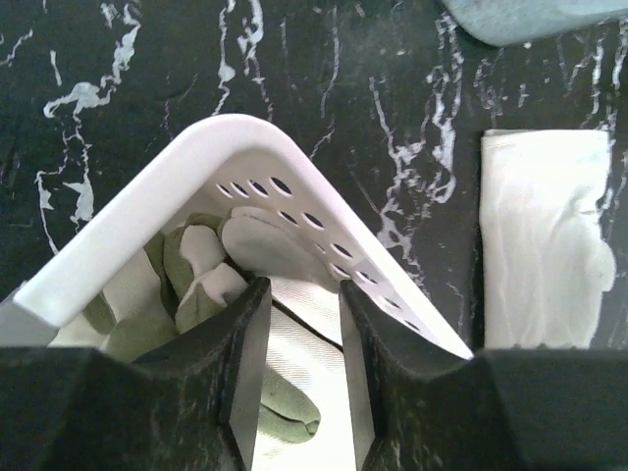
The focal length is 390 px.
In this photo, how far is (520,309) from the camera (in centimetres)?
28.2

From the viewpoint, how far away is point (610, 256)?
349 mm

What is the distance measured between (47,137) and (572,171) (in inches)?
13.18

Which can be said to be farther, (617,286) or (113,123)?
(617,286)

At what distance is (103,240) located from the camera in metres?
0.077

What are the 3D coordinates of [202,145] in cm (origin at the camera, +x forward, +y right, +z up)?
(8.3, -2.3, 2.0)

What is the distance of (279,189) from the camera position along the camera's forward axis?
111 mm

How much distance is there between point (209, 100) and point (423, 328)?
0.416 ft

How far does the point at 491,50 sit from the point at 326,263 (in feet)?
0.659

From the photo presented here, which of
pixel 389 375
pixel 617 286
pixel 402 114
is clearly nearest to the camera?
pixel 389 375

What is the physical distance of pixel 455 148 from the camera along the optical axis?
24.2 centimetres

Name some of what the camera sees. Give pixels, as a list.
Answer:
- corner glove [197, 270]

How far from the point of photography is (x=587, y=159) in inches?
11.48

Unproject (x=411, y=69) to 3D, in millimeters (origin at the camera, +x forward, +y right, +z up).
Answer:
(216, 60, 96)

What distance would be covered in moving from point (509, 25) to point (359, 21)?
0.297 feet

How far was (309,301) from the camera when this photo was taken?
0.487ft

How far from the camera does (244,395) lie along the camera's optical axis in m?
0.097

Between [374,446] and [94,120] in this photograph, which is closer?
[374,446]
